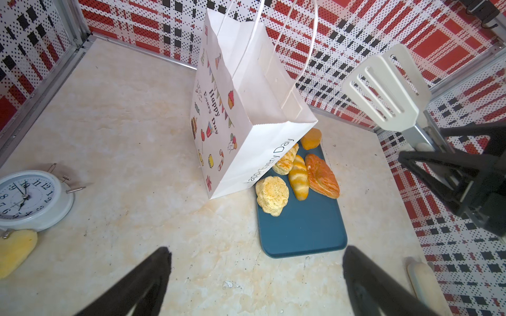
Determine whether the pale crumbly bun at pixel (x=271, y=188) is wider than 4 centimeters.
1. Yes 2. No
1
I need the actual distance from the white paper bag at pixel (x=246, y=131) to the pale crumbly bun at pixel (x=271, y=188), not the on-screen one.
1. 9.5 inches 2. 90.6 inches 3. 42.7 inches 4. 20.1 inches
1
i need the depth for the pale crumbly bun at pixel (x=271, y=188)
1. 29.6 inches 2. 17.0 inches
2
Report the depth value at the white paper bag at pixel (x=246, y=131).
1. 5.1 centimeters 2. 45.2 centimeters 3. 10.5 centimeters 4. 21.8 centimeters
4
